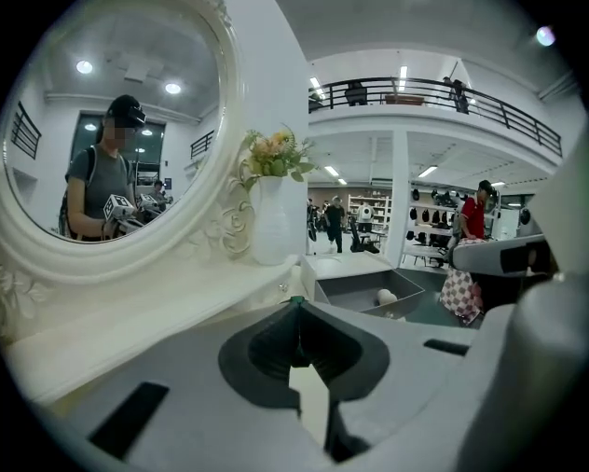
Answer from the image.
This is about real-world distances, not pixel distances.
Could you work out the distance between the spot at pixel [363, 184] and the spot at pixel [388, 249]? My estimate is 2.89 m.
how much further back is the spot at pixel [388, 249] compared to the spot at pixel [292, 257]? It's 1.83 m deeper.
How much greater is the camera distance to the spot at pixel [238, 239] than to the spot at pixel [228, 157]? It's 0.06 m farther away.
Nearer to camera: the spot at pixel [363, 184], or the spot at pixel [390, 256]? the spot at pixel [390, 256]
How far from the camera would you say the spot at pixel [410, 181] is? Looks like 1.86 m.
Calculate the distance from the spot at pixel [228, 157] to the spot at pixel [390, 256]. About 2.73 m, straight-line.
